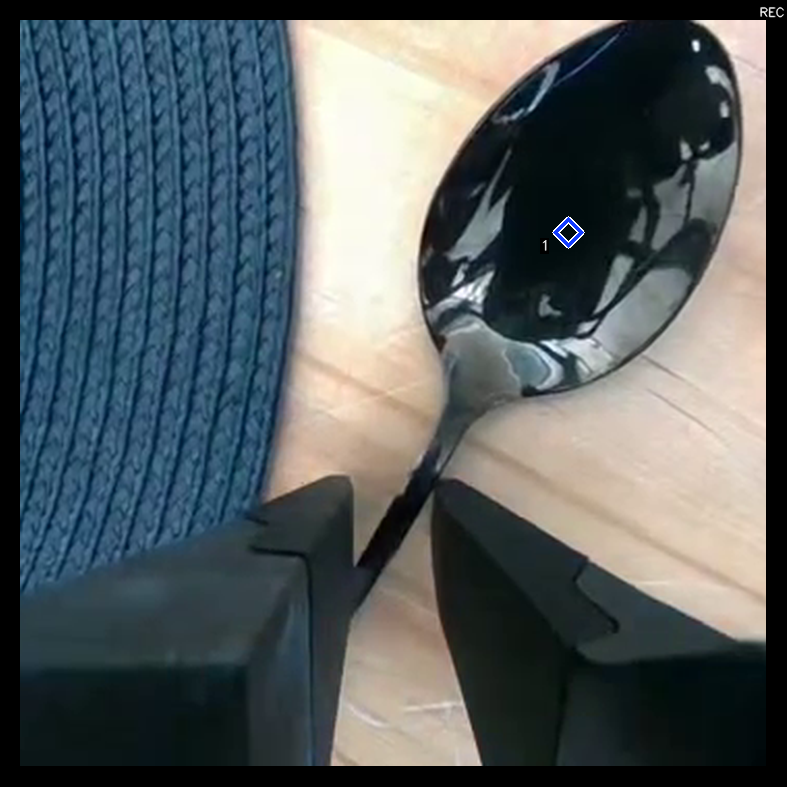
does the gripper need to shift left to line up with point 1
Nope
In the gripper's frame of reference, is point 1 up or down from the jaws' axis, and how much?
Up: 1.7 in
